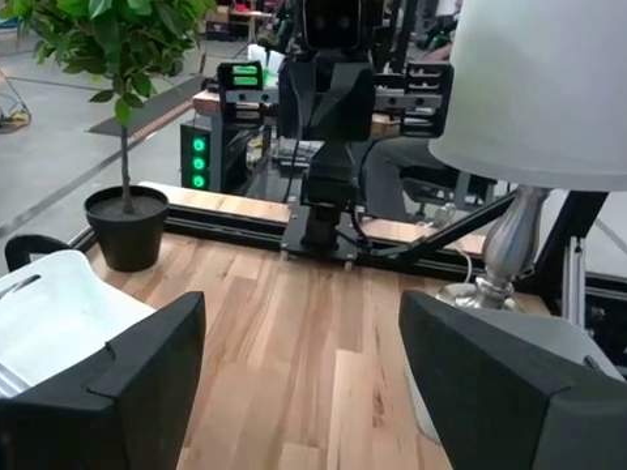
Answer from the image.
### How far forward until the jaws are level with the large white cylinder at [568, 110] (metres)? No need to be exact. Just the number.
0.26

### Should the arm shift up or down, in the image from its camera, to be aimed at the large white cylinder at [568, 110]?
up

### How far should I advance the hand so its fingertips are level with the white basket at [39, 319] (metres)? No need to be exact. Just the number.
0.29

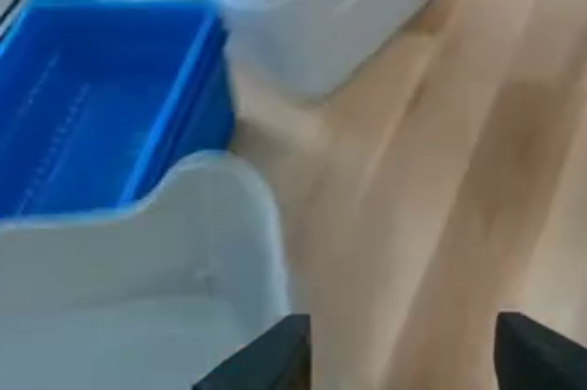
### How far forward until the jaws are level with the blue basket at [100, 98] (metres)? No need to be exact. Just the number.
0.26

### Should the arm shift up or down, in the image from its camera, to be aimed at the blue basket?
up

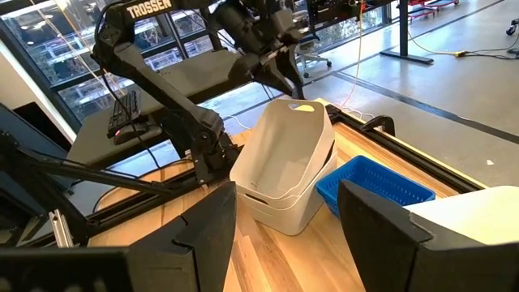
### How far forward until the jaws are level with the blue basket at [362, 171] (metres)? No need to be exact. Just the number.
0.37

